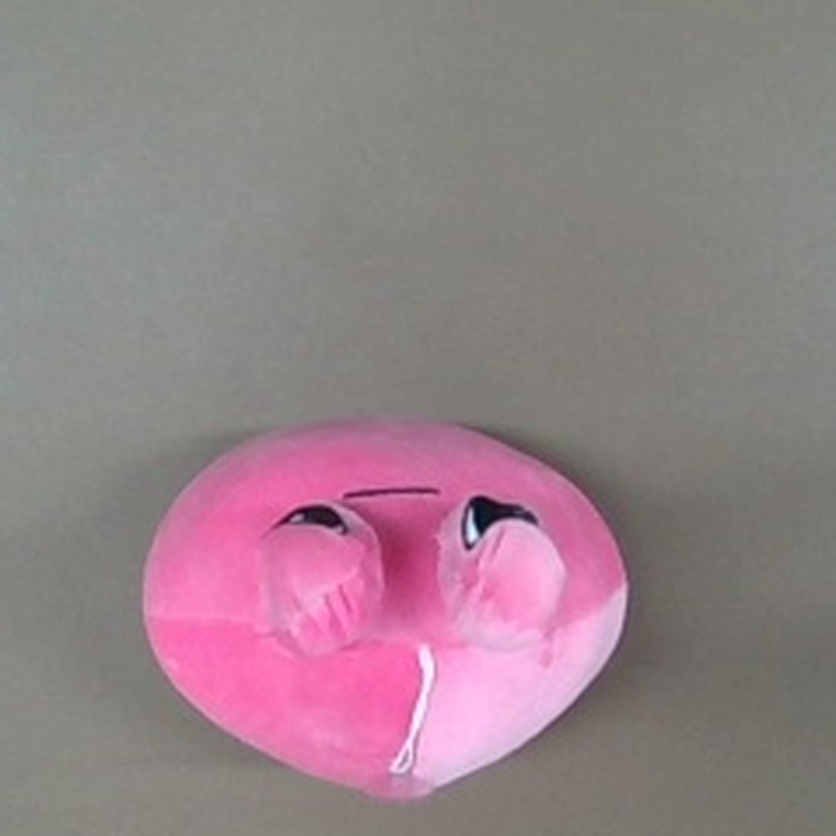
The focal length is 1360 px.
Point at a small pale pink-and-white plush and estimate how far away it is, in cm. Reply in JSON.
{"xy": [383, 599], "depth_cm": 45.6}
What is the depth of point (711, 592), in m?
0.627
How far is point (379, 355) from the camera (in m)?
0.611
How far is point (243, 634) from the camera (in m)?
0.480
